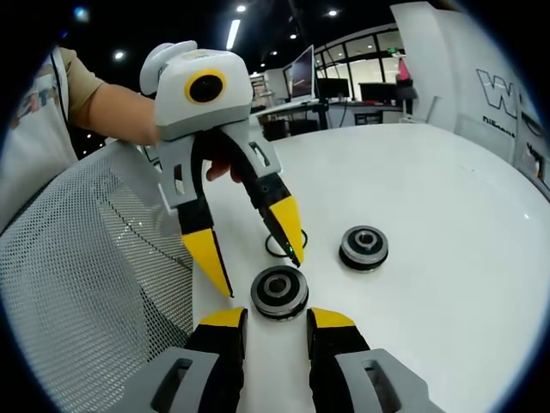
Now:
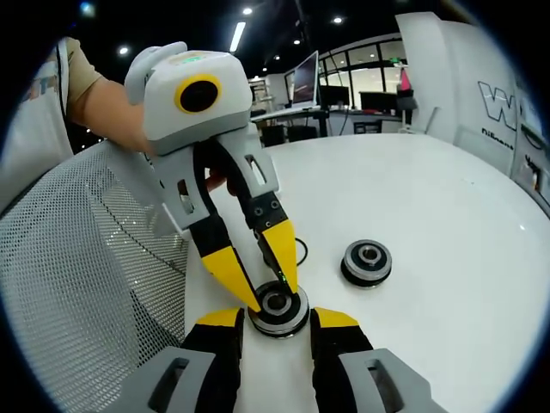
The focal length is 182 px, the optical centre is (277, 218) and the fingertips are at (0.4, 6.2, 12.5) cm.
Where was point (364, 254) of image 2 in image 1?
[361, 239]
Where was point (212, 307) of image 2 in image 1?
[217, 306]
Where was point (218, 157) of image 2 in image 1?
[223, 144]
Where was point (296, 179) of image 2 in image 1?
[297, 170]
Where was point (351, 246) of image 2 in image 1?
[348, 232]
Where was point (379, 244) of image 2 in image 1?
[375, 230]
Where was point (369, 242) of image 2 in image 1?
[365, 227]
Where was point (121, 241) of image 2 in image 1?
[130, 241]
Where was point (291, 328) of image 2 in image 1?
[292, 310]
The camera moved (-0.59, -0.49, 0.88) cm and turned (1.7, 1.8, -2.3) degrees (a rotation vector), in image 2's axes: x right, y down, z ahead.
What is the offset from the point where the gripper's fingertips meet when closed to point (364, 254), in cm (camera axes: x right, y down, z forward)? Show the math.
In image 1: (361, 239)
Lens distortion: too large to triangulate
Depth by eye ≈ 13.5 cm
Right of the camera ≈ 7.2 cm
Down from the camera ≈ 2.9 cm
Offset = (right, down, depth) - fingertips = (7.2, 2.9, 13.5) - (0.4, 6.2, 12.5) = (6.8, -3.3, 1.0) cm
Between the fingers? no
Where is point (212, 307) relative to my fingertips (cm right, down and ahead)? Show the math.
In image 1: (217, 306)
Lens distortion: too large to triangulate
Depth by eye ≈ 13.2 cm
Right of the camera ≈ -5.4 cm
Down from the camera ≈ 7.4 cm
Offset = (right, down, depth) - fingertips = (-5.4, 7.4, 13.2) - (0.4, 6.2, 12.5) = (-5.8, 1.2, 0.7) cm
Between the fingers? no
